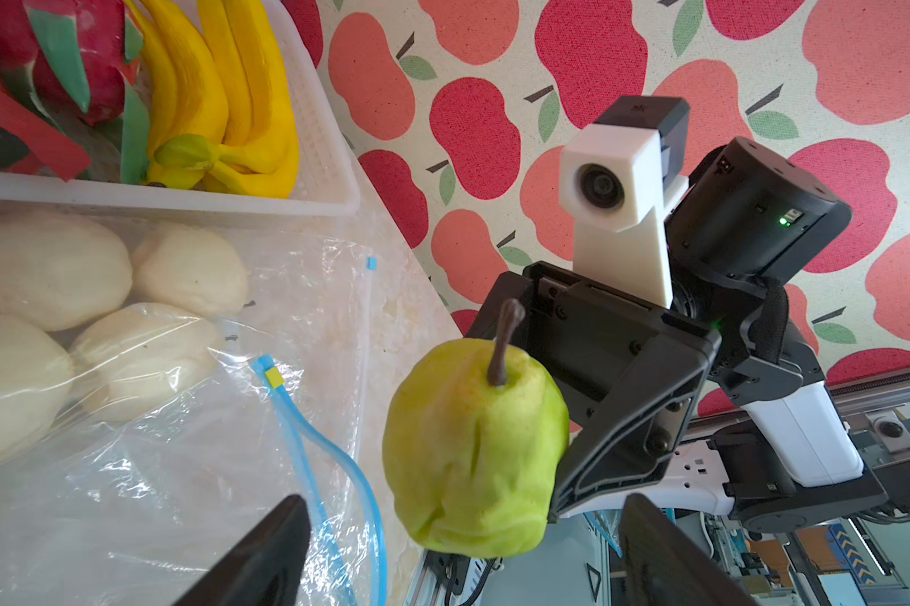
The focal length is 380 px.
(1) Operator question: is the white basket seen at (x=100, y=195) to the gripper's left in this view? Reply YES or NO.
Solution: YES
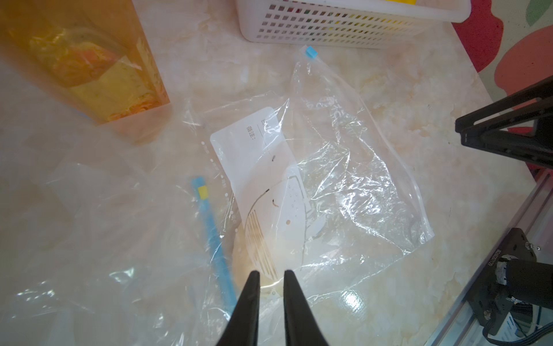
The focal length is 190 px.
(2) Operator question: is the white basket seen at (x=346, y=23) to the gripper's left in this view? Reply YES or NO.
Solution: NO
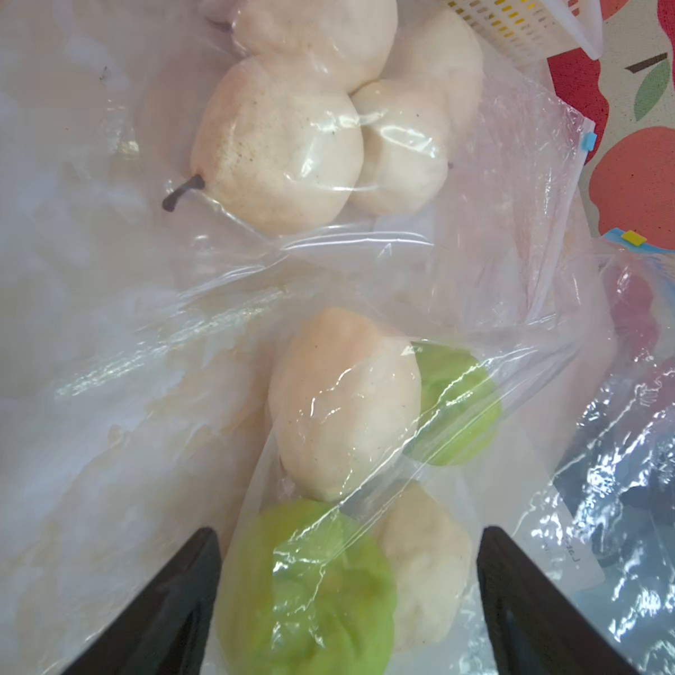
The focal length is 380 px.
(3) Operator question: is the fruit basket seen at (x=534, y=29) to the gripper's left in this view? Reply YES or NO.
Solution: NO
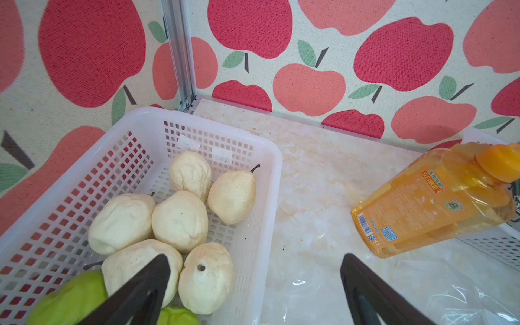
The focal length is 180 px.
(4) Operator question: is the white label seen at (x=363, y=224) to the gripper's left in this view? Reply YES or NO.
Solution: NO
